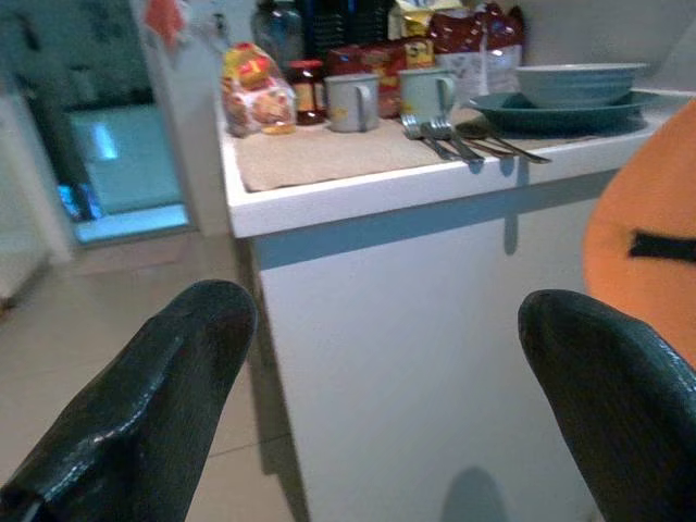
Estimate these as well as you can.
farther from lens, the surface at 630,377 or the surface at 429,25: The surface at 429,25
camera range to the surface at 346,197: 43.4 cm
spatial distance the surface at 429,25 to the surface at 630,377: 86.8 cm
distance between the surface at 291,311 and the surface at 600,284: 31.2 cm
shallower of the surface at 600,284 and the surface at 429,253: The surface at 600,284
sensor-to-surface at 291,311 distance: 49.4 cm
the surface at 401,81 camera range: 69.7 cm
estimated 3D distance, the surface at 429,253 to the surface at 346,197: 13.5 cm
